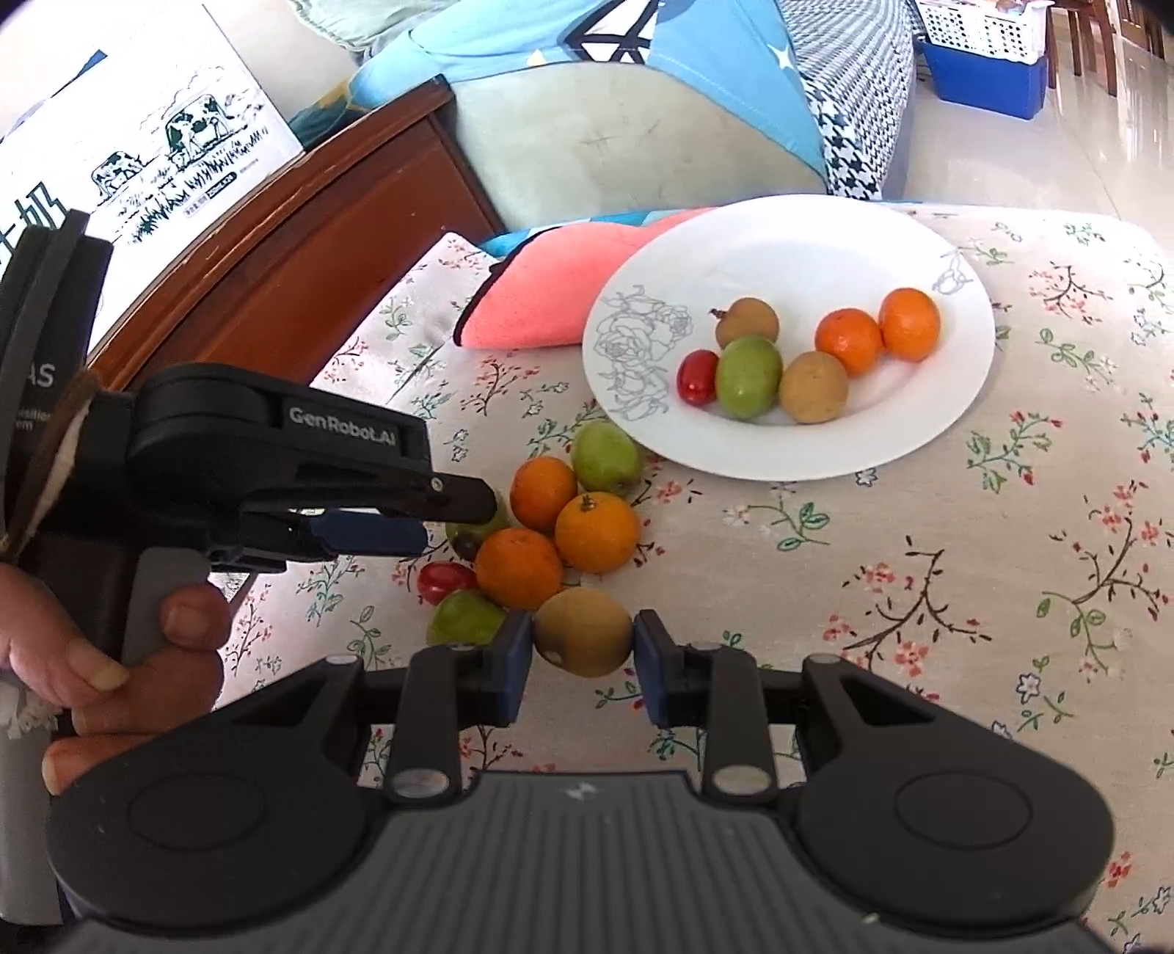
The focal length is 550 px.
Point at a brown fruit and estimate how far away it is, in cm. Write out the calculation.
Position in the image: (582, 630)
Edges: (583, 587), (583, 677)
Span in the image = 677 - 587 = 90 px
Actual span ≈ 2.3 cm
Distance = focal length * actual span / span in the image = 550 * 2.3 / 90 = 14.1 cm
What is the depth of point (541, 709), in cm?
18.7
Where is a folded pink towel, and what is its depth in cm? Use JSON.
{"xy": [543, 293], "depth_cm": 32.2}
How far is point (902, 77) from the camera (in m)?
0.729
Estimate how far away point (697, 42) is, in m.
0.272
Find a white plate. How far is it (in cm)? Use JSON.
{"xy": [771, 243], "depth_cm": 27.8}
